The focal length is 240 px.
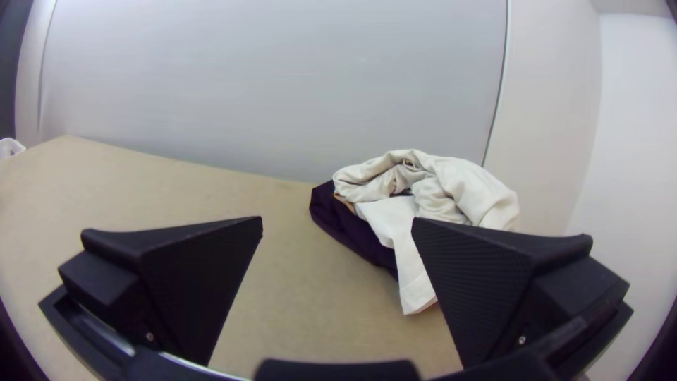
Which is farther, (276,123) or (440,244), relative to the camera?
(276,123)

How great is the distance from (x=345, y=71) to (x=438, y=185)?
394 millimetres

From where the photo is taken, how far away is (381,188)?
0.30 meters

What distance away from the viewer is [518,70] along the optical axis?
618mm

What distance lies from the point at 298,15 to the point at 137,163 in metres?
0.54

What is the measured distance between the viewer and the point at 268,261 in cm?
27.9

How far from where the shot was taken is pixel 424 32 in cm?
55.7

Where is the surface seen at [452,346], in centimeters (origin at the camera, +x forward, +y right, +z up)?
(17.8, 11.9, -19.3)

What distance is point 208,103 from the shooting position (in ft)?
1.76

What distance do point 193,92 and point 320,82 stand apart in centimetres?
33.1

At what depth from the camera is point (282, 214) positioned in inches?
15.74

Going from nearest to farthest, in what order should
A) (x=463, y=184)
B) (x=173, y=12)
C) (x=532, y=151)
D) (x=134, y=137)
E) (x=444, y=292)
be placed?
(x=444, y=292), (x=463, y=184), (x=173, y=12), (x=134, y=137), (x=532, y=151)

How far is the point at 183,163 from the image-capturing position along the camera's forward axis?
0.51m

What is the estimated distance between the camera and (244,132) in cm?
57.1

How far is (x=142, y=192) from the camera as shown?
0.33 metres

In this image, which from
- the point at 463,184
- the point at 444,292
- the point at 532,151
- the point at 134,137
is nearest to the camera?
the point at 444,292

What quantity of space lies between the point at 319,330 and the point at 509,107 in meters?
0.82

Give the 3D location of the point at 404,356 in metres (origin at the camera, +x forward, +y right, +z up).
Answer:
(0.168, 0.062, -0.185)

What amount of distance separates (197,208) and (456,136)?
26.47 inches

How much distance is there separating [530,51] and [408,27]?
0.52 m

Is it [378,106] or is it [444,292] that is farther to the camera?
[378,106]

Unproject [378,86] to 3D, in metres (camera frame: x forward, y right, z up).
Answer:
(0.585, 0.099, 0.189)

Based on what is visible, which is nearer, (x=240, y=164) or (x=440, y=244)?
(x=440, y=244)
